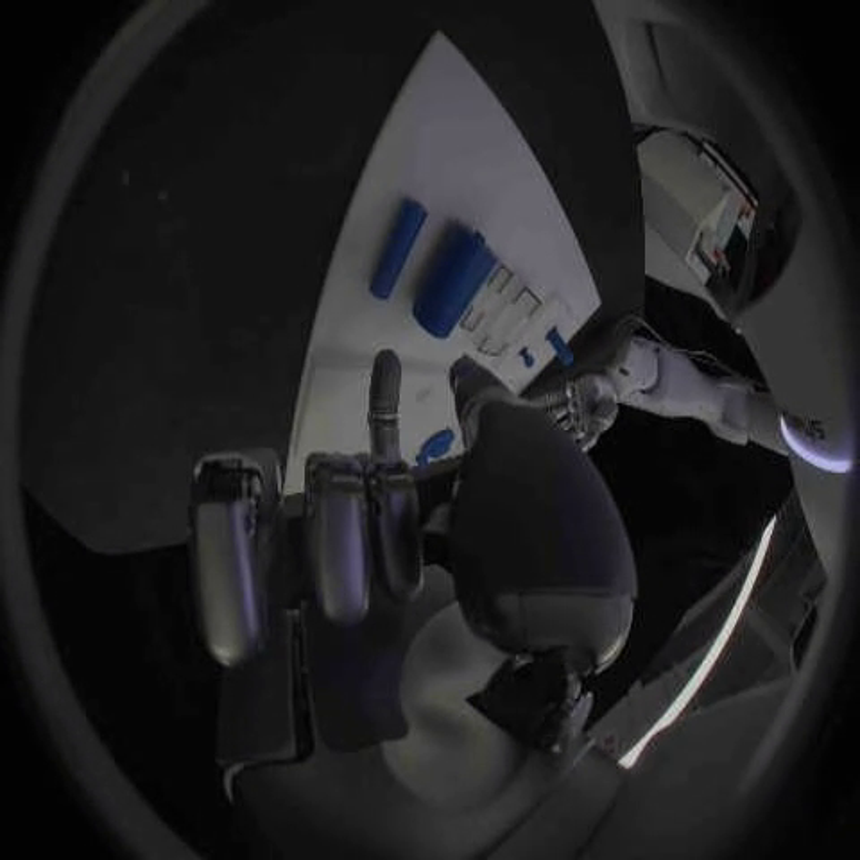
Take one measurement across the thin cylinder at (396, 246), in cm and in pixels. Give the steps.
Real span: about 5.0 cm
Opposite edges: (375, 294), (417, 203)
Span in the image = sqrt((417 - 375)^2 + (294 - 203)^2) = 100 px
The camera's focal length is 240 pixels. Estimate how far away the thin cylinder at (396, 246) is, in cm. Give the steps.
Distance = focal length * real span / span in the image = 240 * 5.0 / 100 = 12.0 cm
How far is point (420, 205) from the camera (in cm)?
11.2
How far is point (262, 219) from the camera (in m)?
0.09
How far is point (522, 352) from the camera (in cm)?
29.1
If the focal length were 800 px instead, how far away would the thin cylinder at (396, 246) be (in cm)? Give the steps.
Distance = focal length * real span / span in the image = 800 * 5.0 / 100 = 40.0 cm
